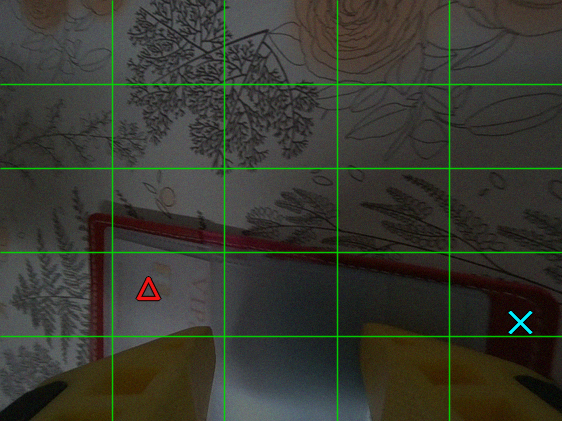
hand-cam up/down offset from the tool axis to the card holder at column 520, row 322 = 1.3 cm up.
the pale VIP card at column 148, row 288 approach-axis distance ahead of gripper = 3.4 cm.
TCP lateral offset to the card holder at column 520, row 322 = 5.6 cm right.
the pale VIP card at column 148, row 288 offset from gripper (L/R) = 5.1 cm left.
